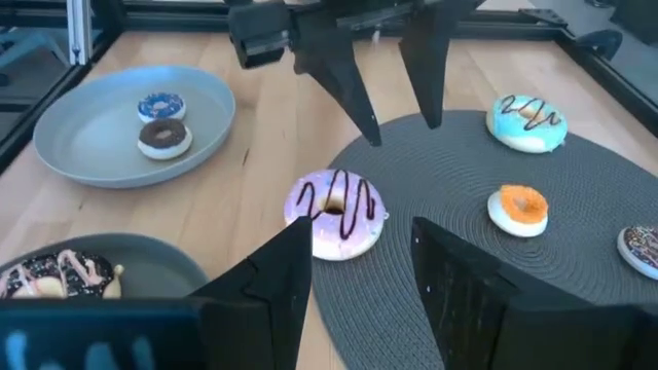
Operator: What width must the gripper clear to close on the chocolate @ (x=162, y=134) in metres? Format: JSON
Robot: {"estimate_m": 0.044}
Operator: The chocolate @ (x=162, y=134) or the pink donut: which one is farther away from the camera? Format: JSON
Robot: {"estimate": "chocolate"}
Operator: distance the dark plate @ (x=162, y=275) and the chocolate @ (x=162, y=134)
(in metres) Format: JSON
Robot: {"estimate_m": 0.151}
